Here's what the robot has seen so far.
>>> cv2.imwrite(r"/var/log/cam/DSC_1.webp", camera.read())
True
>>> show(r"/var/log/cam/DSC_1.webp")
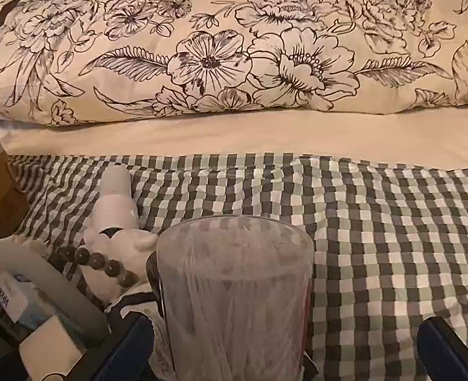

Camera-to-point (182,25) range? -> 376 mm
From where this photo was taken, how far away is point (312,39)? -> 349 mm
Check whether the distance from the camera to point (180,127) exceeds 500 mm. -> no
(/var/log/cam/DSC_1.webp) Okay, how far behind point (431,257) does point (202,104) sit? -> 192 mm
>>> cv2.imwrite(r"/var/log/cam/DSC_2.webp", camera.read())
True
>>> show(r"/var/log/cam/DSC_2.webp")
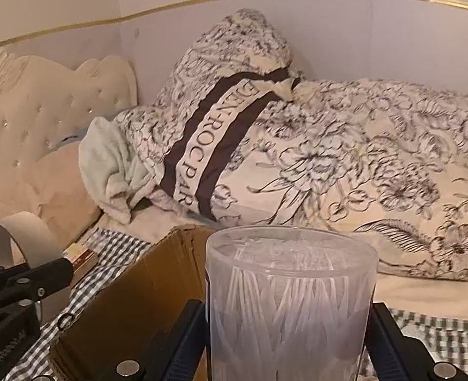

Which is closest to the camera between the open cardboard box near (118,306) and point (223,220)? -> the open cardboard box near (118,306)
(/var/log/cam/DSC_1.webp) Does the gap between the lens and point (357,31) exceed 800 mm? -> no
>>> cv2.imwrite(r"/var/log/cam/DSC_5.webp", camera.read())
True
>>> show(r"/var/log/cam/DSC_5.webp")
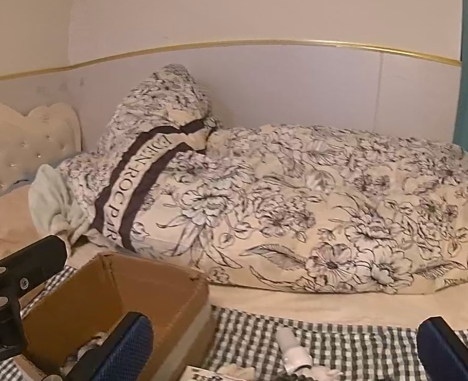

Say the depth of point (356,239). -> 618 mm
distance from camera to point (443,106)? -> 1035 mm
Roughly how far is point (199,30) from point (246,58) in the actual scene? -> 282 mm
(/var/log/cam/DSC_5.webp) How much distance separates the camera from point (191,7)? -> 1313 mm
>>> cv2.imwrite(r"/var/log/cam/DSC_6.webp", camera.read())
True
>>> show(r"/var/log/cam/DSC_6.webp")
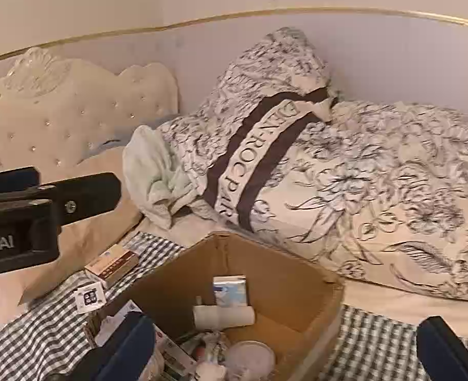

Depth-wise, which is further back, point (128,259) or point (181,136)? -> point (181,136)
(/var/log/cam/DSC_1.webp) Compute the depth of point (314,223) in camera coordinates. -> 244 mm
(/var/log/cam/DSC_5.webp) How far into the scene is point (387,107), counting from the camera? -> 1131 mm
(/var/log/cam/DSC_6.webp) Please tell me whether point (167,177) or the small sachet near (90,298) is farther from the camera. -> point (167,177)
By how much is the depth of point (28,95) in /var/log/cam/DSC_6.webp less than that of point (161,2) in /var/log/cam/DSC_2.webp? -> 272 mm
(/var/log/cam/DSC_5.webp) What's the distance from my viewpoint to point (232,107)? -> 1383 mm
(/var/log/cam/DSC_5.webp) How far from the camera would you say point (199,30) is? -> 1335 mm
